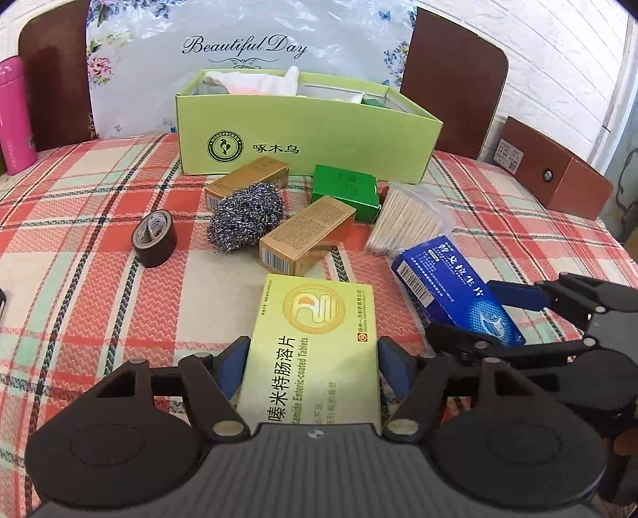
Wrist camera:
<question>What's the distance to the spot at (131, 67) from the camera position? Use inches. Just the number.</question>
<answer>11.1</answer>
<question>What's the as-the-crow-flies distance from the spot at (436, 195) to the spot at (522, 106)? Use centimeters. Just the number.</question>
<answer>39.6</answer>
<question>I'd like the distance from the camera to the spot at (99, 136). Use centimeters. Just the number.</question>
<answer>34.3</answer>
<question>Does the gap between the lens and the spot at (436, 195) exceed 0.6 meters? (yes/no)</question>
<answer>no</answer>
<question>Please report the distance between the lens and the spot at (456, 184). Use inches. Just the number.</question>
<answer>14.5</answer>
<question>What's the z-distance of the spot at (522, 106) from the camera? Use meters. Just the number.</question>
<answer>0.434</answer>
